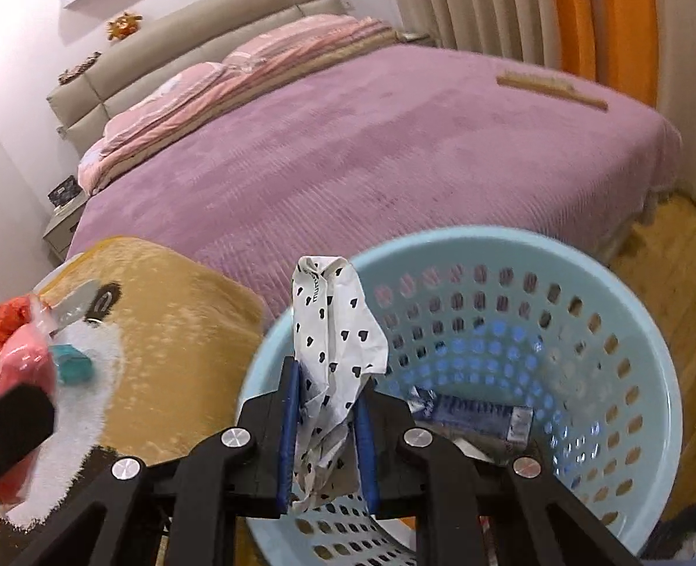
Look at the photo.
the spot at pixel (40, 417) vs the spot at pixel (605, 469) closest: The spot at pixel (40, 417)
the spot at pixel (566, 290) depth (from camera): 22.4 cm
est. distance the spot at pixel (566, 290) to the spot at pixel (392, 66): 130.6 cm
distance camera to the spot at pixel (573, 95): 71.2 cm
more distant: the spot at pixel (392, 66) or the spot at pixel (146, 27): The spot at pixel (146, 27)
